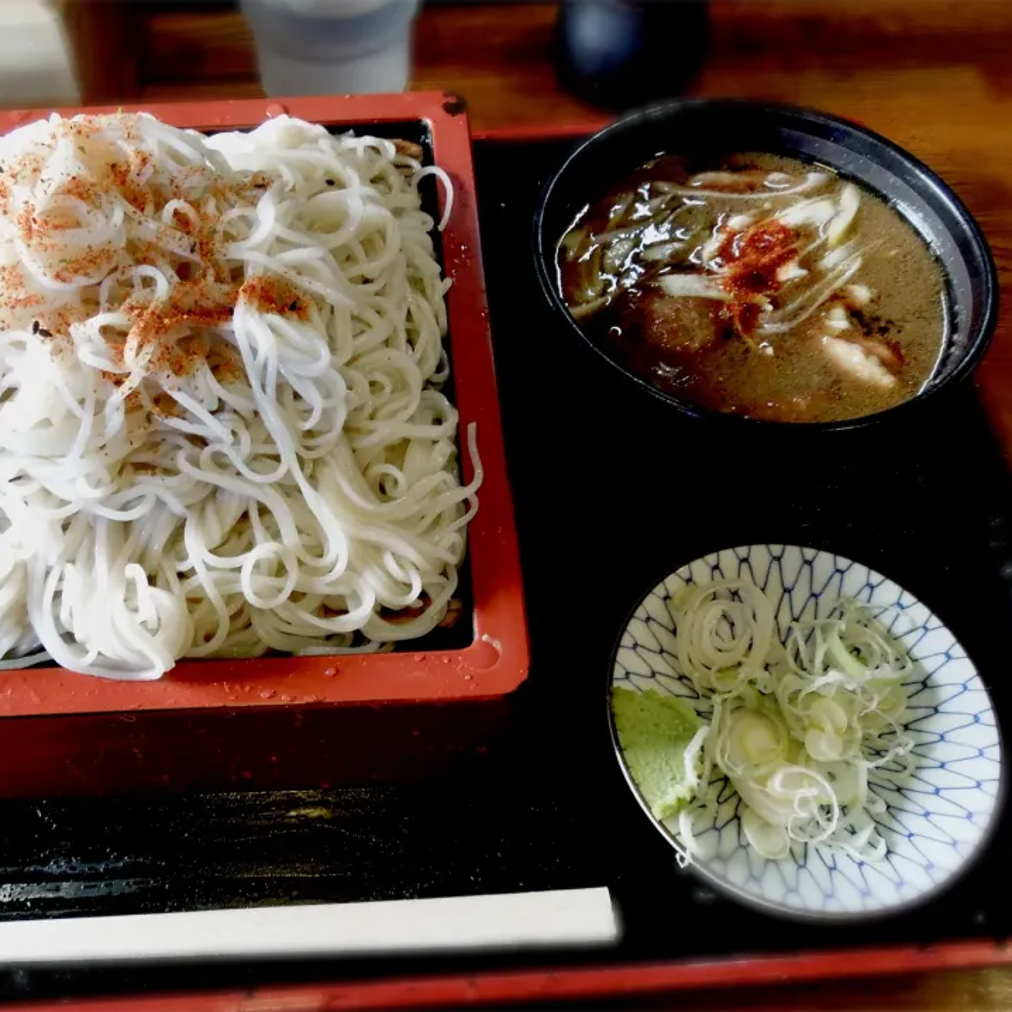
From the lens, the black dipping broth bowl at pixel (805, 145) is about 415 mm away.
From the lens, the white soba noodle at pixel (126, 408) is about 337 mm away.
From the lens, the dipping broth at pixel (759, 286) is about 405 mm away.
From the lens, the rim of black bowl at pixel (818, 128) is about 411 mm away.
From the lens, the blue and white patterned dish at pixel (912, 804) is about 341 mm away.
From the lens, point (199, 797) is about 363 mm away.
